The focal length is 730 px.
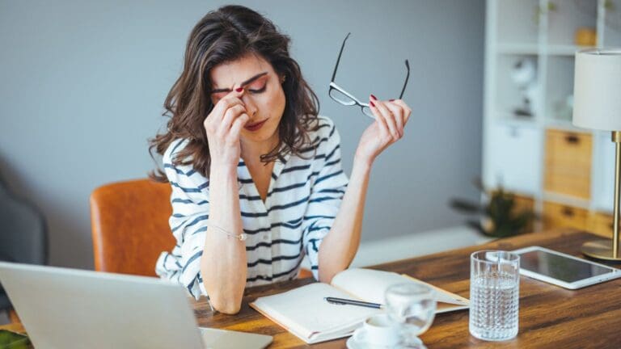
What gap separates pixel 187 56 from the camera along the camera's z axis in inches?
64.2

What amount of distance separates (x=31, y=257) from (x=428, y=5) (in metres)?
2.36

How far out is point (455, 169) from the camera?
4117mm

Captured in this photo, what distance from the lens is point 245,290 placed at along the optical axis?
158cm

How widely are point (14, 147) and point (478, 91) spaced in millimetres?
2484

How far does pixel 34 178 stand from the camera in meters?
2.96

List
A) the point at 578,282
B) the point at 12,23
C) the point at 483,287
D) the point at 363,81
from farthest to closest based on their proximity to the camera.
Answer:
1. the point at 363,81
2. the point at 12,23
3. the point at 578,282
4. the point at 483,287

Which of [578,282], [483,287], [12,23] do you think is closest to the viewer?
[483,287]

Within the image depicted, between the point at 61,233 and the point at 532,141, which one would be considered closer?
the point at 61,233

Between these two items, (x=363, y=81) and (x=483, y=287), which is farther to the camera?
(x=363, y=81)

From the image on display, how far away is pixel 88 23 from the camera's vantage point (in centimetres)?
297

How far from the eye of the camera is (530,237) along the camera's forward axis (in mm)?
1916

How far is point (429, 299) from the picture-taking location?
107 centimetres

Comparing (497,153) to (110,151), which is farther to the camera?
(497,153)

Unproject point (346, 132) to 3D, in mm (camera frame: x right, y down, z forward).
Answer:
(180, -208, 3635)

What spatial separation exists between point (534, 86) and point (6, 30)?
8.28 feet

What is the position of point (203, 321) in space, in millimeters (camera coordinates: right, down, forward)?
(-206, 283, 1396)

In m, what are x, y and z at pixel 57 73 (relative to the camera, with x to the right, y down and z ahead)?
(-1.03, -0.41, 2.95)

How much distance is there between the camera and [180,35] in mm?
3170

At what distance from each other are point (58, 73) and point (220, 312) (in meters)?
1.86

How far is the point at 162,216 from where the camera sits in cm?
202

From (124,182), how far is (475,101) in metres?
2.61

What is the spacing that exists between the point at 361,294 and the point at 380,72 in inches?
94.5
